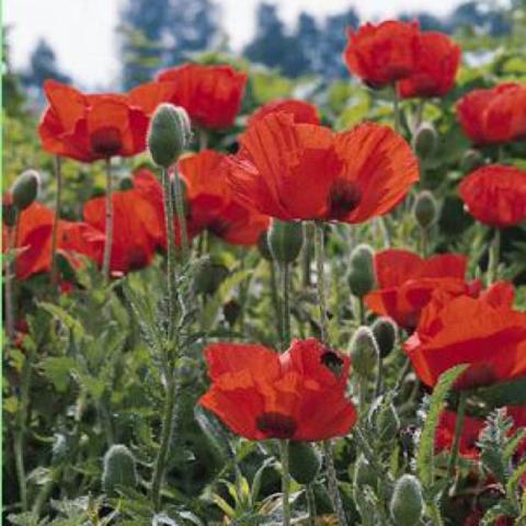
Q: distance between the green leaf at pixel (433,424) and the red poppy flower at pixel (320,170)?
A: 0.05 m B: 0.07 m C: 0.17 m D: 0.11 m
C
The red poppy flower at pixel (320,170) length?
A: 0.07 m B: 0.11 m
B
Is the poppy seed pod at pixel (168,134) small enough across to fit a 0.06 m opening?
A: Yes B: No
A
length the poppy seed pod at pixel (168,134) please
0.04 m
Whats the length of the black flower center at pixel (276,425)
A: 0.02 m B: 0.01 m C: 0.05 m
A
